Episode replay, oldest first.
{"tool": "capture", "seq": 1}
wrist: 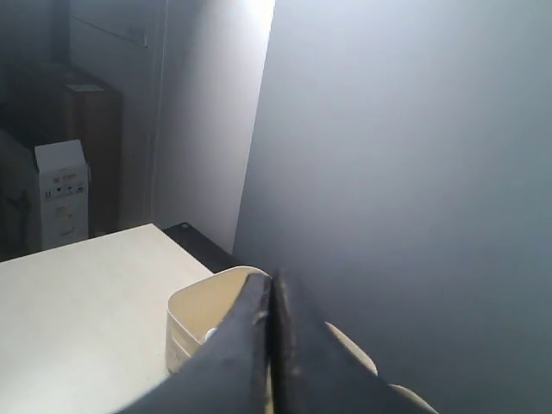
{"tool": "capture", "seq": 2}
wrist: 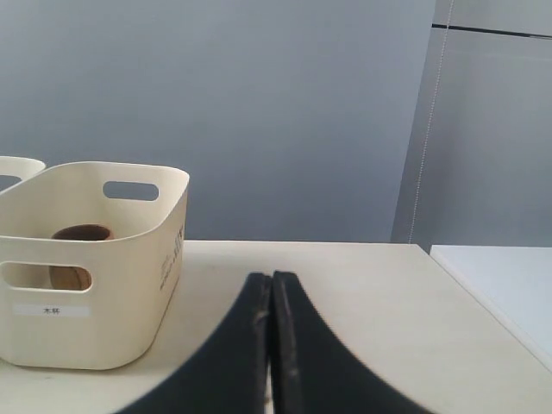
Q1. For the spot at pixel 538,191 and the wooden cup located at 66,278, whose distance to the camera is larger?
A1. The spot at pixel 538,191

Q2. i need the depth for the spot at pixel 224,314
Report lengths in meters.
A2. Approx. 0.52 m

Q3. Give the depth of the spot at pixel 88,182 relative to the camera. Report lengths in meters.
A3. Approx. 0.59 m

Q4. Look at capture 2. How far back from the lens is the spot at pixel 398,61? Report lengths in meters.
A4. Approx. 1.02 m

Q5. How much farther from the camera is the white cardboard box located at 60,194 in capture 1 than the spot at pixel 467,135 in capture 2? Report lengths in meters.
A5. 0.81 m

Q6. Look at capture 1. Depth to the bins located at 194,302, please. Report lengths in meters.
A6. Approx. 0.89 m

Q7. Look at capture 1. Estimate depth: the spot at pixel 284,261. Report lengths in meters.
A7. Approx. 1.39 m

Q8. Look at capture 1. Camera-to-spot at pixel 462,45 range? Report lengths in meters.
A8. Approx. 0.94 m

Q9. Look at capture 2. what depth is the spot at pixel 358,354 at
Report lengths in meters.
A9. Approx. 0.47 m

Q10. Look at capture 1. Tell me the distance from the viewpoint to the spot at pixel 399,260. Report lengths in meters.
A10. Approx. 1.12 m

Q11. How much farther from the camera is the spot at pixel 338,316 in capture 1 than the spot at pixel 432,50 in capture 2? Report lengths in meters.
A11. 0.22 m

